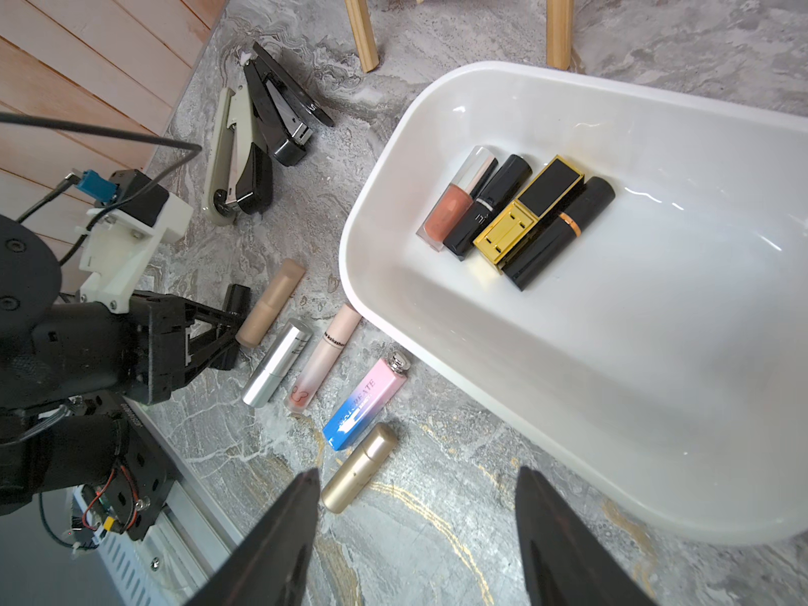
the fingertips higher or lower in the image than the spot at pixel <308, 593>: higher
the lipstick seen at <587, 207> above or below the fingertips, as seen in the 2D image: above
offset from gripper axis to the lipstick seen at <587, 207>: right by 10.0 cm and up by 4.2 cm
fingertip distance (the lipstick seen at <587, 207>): 18.2 cm
